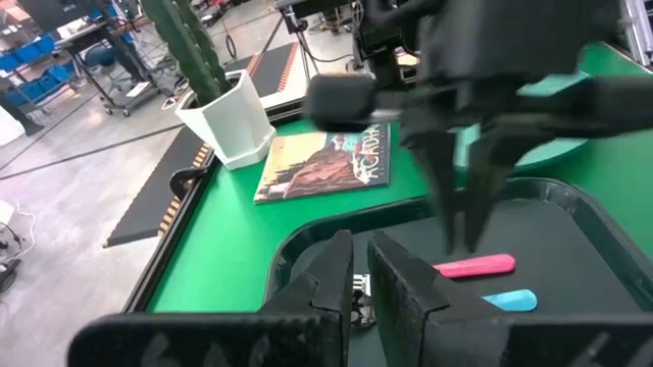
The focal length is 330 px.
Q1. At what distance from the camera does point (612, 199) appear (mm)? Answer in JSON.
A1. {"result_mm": 335}

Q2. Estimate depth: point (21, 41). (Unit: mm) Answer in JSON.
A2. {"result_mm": 4190}

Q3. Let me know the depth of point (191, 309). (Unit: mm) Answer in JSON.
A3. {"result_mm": 414}

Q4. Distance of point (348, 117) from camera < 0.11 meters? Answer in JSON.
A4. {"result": false}

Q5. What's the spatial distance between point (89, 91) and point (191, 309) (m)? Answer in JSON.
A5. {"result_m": 6.372}

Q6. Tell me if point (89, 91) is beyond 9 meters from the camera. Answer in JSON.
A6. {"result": false}

